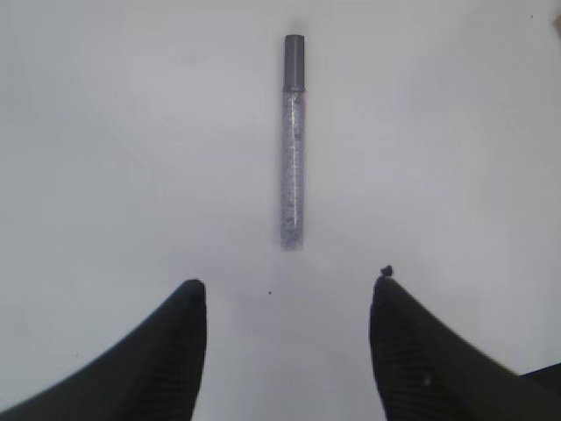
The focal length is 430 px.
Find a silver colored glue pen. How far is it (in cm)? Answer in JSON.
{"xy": [293, 91], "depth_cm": 25.5}
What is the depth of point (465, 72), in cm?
27.0
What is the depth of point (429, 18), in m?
0.265
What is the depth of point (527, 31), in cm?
27.0
